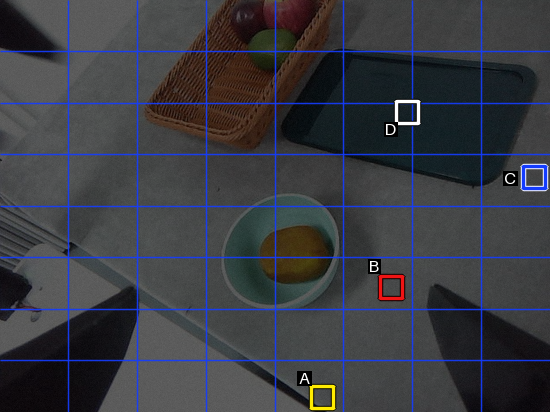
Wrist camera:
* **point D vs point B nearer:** Point B.
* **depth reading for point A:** 34.9 cm.
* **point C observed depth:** 37.5 cm.
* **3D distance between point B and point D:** 21.3 cm.
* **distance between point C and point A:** 28.8 cm.
